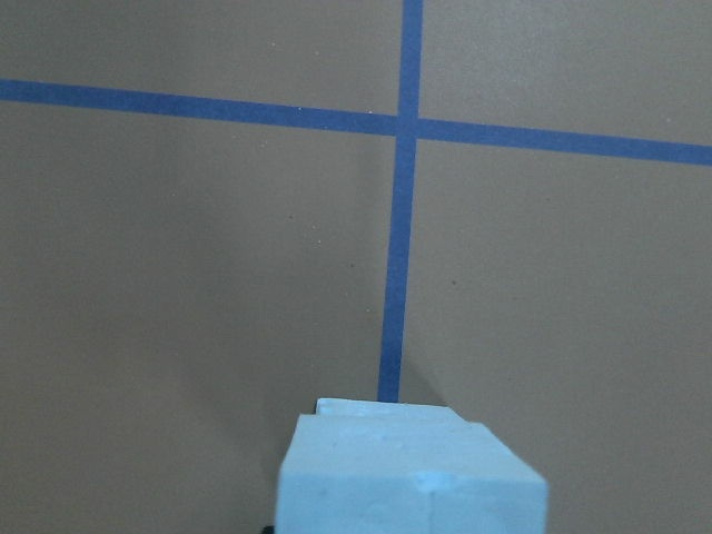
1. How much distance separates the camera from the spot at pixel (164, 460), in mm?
231 mm
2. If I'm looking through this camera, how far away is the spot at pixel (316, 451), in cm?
14.5 cm
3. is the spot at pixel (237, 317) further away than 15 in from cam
no
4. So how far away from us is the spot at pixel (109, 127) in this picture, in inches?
9.4 in
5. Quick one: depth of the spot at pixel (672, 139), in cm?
25.4 cm
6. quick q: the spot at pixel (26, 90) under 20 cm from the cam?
no
